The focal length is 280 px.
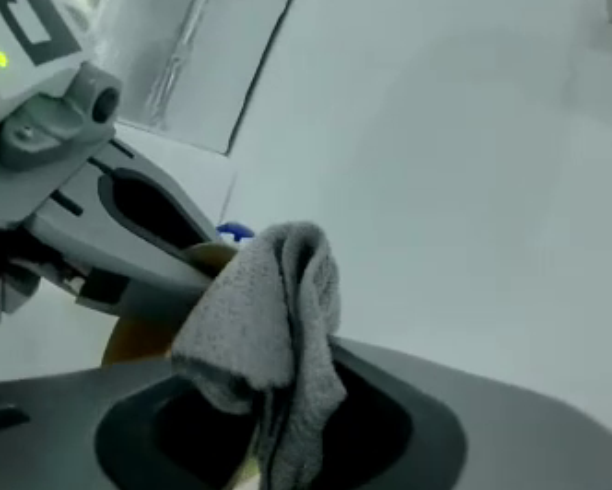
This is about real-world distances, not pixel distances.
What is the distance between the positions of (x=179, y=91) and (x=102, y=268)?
543 mm

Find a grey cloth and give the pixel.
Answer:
[275,323]

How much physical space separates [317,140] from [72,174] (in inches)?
13.75

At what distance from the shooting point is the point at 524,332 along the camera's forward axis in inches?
7.60

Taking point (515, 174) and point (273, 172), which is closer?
point (515, 174)

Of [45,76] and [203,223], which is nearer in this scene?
[45,76]

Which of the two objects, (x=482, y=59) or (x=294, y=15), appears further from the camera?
(x=294, y=15)

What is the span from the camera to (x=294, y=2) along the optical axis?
483mm

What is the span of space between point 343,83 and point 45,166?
388mm

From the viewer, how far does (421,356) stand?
0.836 ft

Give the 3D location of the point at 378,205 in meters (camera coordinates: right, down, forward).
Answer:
(0.084, -0.044, 0.311)

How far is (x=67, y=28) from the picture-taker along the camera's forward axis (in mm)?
74

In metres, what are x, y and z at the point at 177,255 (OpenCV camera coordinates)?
(-0.058, 0.006, 0.121)

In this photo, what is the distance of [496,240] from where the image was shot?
218 mm

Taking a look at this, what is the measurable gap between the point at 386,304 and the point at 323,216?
14.3cm

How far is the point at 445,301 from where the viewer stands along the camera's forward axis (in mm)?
246

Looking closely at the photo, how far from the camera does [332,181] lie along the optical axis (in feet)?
1.202

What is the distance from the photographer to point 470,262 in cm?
23.3
